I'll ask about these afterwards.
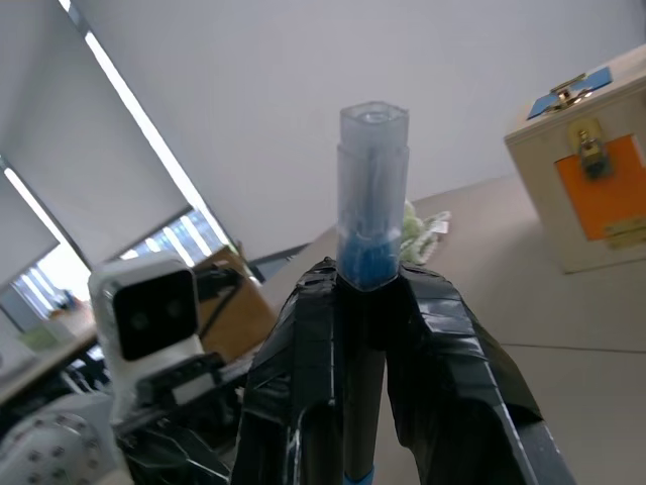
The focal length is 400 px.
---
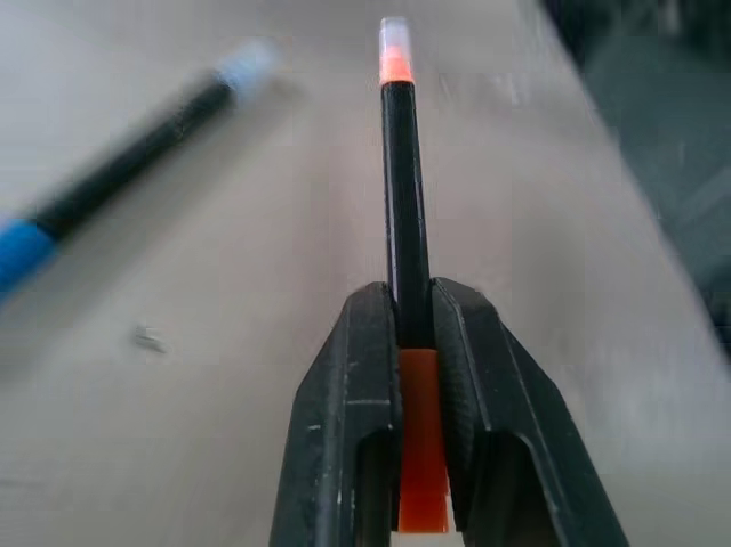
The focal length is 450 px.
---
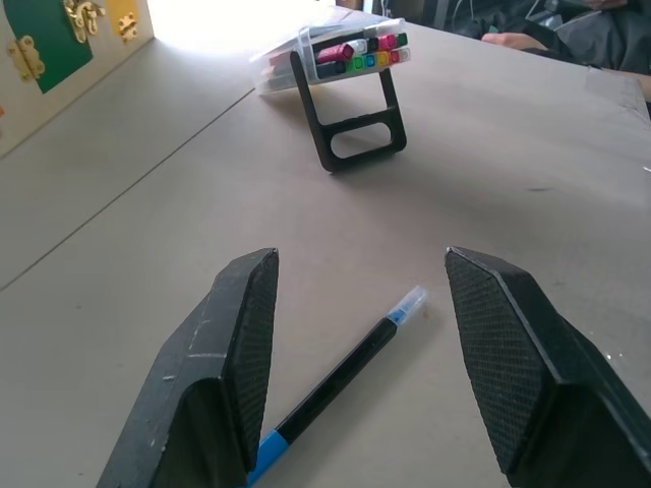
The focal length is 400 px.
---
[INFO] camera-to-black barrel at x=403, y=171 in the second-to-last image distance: 10 cm
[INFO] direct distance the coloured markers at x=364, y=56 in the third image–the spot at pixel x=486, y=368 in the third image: 25 cm
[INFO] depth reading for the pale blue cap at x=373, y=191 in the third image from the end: 7 cm
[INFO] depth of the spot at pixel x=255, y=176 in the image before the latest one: 14 cm
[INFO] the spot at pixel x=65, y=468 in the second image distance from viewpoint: 8 cm
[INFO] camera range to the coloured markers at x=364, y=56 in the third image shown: 27 cm
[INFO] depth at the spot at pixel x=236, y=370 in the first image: 19 cm
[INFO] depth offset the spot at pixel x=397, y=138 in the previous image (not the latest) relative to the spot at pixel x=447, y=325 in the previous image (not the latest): 3 cm
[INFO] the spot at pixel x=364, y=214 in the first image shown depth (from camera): 7 cm
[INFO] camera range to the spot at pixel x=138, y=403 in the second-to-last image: 9 cm
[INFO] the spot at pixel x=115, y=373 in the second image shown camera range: 9 cm
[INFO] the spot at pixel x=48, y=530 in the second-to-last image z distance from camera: 8 cm
